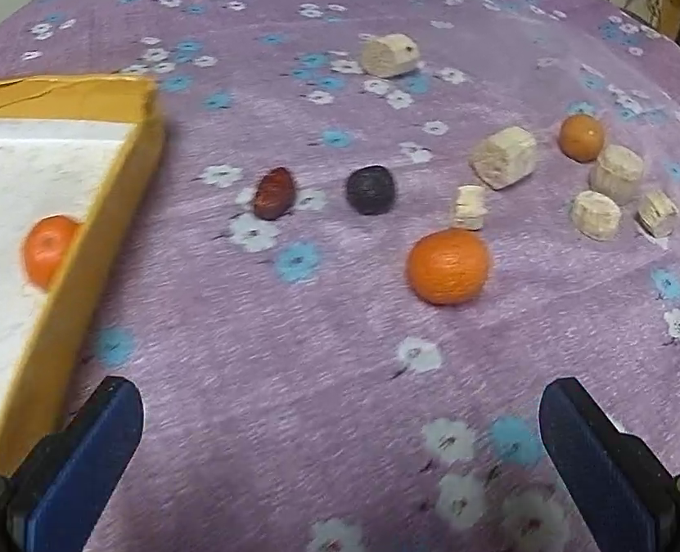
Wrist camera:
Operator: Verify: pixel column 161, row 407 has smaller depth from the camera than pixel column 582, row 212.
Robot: yes
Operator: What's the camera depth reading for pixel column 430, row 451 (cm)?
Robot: 17
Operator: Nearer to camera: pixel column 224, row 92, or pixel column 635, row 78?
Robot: pixel column 224, row 92
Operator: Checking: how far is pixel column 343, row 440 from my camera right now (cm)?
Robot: 17
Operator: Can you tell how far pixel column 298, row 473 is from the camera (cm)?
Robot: 16
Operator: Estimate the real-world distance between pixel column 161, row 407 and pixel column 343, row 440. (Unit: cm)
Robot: 7
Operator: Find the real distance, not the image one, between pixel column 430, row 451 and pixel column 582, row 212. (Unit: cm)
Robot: 16
